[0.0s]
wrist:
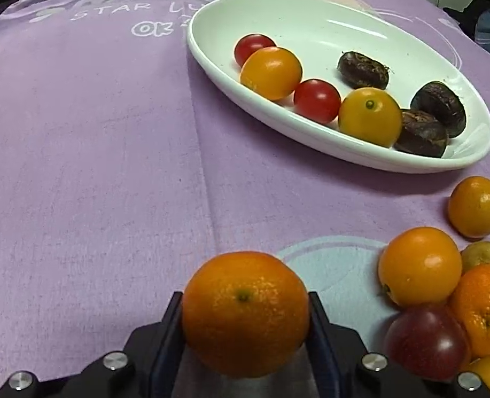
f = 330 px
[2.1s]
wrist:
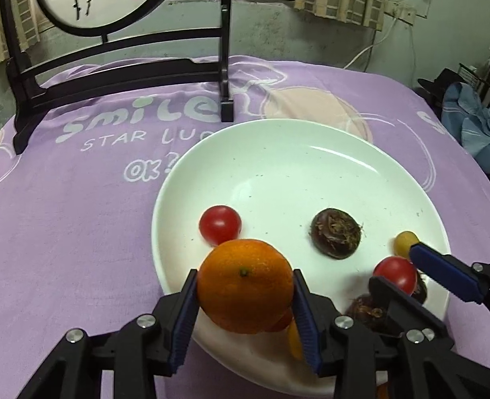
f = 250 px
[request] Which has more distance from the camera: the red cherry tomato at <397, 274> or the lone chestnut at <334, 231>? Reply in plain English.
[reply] The lone chestnut is the more distant one.
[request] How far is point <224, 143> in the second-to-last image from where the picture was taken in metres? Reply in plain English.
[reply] 0.185 m from the camera.
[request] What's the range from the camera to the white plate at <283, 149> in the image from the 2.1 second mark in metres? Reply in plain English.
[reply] Roughly 0.254 m from the viewpoint.
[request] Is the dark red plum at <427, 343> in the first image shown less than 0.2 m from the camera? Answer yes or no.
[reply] yes
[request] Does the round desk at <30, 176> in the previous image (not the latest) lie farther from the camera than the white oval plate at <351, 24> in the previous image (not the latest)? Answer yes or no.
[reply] no
